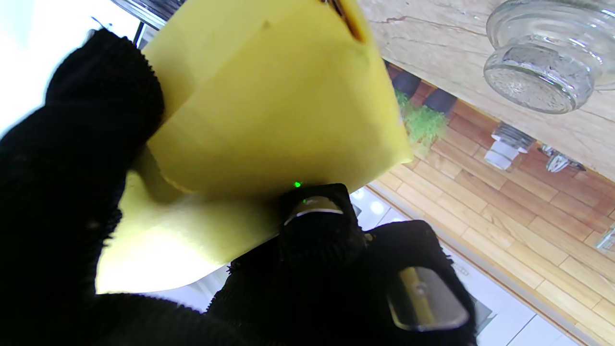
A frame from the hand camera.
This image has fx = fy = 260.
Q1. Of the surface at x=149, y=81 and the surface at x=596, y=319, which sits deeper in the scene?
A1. Looks like the surface at x=596, y=319.

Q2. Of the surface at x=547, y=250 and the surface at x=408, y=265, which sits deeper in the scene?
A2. Looks like the surface at x=547, y=250.

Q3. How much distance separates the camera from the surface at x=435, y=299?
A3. I'd estimate 5.9 centimetres.

